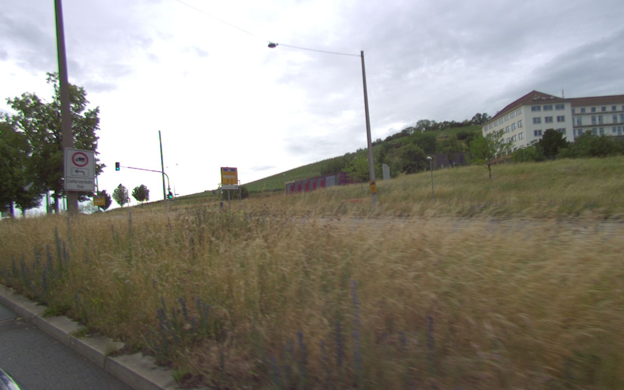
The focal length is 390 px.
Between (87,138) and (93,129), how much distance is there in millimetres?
656

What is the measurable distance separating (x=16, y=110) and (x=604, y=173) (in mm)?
40741

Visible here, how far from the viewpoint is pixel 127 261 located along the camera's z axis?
7358mm

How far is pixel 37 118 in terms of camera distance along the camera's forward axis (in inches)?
813

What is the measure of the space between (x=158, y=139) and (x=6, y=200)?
25616 millimetres

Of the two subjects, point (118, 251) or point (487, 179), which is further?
point (487, 179)

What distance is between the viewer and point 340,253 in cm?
578

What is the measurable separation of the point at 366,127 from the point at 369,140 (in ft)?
3.16

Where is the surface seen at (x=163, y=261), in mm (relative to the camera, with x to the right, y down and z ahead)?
(-2971, 1296, 7854)

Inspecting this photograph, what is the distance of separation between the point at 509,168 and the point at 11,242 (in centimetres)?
4345

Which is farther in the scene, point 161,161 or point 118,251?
point 161,161

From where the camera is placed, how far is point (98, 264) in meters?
7.79

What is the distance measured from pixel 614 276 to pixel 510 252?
1037 millimetres

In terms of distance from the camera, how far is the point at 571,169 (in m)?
35.5

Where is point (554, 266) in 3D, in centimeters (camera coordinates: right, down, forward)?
(210, 60, 322)

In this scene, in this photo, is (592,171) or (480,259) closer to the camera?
(480,259)

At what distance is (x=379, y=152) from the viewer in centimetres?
7048

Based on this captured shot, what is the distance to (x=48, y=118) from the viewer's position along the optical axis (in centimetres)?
2115

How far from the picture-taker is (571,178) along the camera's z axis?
3018cm

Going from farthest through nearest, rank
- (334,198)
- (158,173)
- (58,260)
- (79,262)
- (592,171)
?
(158,173), (334,198), (592,171), (58,260), (79,262)

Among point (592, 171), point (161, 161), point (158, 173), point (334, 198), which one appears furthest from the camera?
point (161, 161)

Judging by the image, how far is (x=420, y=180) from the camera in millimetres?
42824

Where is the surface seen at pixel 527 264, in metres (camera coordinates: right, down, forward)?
(2.43, 0.76, 4.23)
